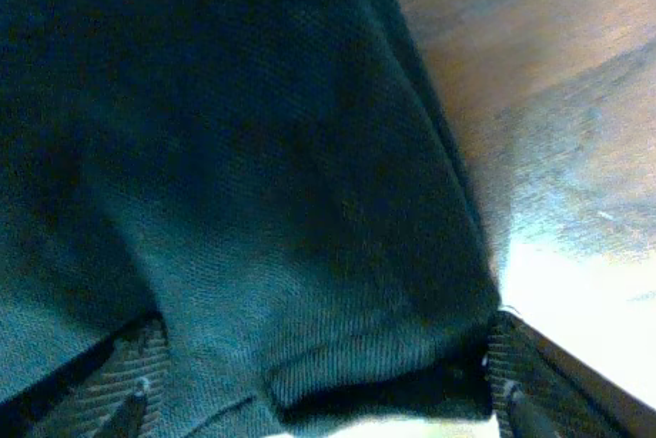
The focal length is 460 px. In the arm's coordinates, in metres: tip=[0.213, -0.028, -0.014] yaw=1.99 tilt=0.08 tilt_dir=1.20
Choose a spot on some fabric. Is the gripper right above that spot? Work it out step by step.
Fabric: pixel (164, 147)
Going straight down, the gripper lands at: (322, 349)
Offset right in the picture ≈ -0.026 m
Offset up in the picture ≈ 0.044 m
Picture right, in the arm's axes = (cos(yaw), sin(yaw)) = (cos(1.99), sin(1.99)) = (-0.407, 0.913)
Picture up, in the arm's axes = (-sin(yaw), cos(yaw)) = (-0.913, -0.407)
Move = offset right × picture right + offset up × picture up = -0.026 × (-0.407, 0.913) + 0.044 × (-0.913, -0.407) = (-0.030, -0.042) m
Goal = tip + move = (0.213, -0.028) + (-0.030, -0.042) = (0.183, -0.070) m
Distance to move = √((-0.030)² + (-0.042)²) = 0.052 m
Lined up (within 0.02 m)? 0.052 ≥ 0.02, so no
